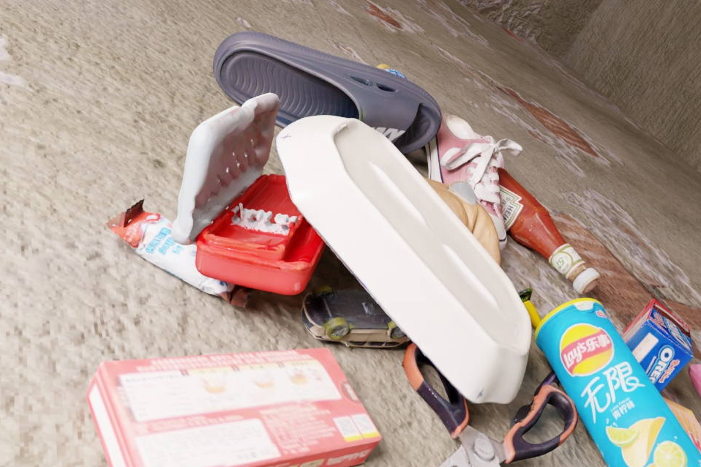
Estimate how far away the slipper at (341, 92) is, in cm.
75.1
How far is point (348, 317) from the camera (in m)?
0.484
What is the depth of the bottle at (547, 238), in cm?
86.3
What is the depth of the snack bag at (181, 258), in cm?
45.9
